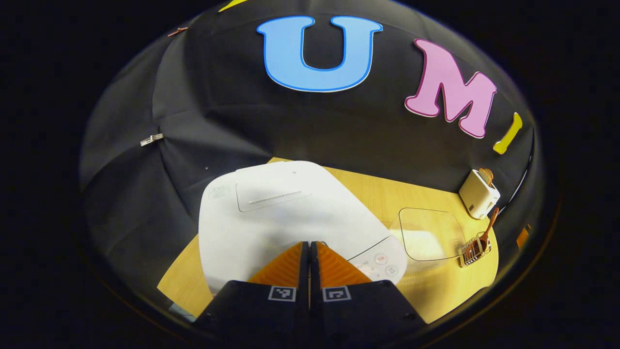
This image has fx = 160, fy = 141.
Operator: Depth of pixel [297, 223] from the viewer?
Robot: 18.3 centimetres
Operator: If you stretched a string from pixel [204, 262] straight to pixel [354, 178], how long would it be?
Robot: 58.0 centimetres
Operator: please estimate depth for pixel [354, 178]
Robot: 60.4 centimetres
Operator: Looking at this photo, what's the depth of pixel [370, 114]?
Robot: 38.9 centimetres
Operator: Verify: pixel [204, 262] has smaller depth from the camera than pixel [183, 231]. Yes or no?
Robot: yes
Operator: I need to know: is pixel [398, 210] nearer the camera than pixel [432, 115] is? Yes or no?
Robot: no
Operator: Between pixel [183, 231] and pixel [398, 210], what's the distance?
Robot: 92.3 centimetres
